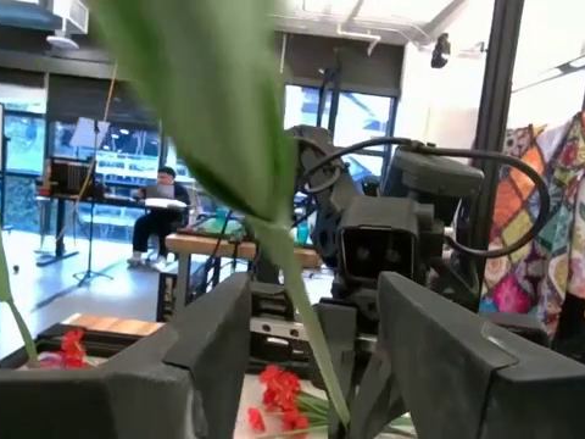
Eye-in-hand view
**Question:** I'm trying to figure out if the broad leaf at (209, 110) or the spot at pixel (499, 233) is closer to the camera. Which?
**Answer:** broad leaf at (209, 110)

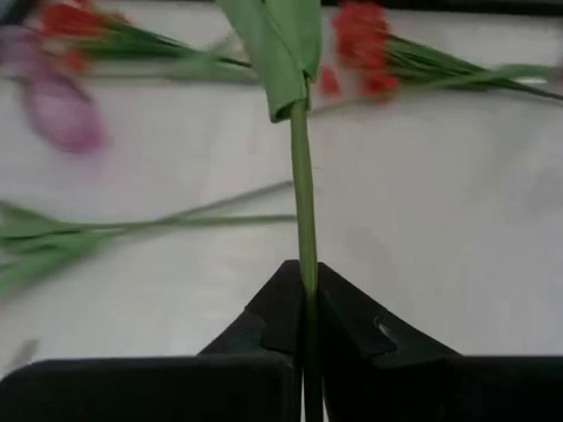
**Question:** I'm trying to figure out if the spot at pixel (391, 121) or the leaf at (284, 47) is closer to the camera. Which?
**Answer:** leaf at (284, 47)

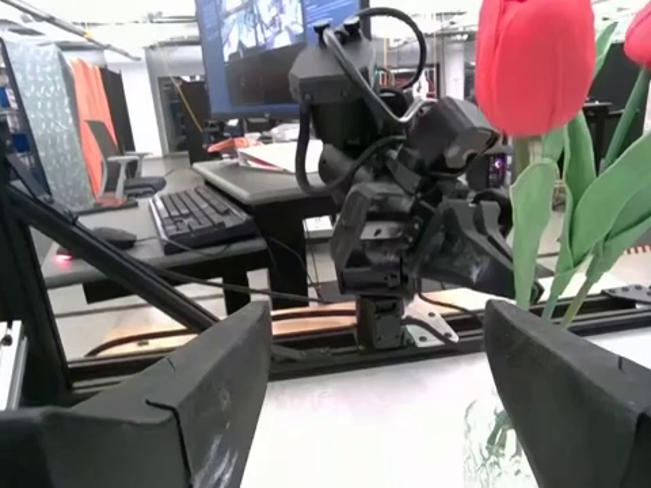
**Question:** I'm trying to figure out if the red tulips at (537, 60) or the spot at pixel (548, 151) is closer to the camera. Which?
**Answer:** red tulips at (537, 60)

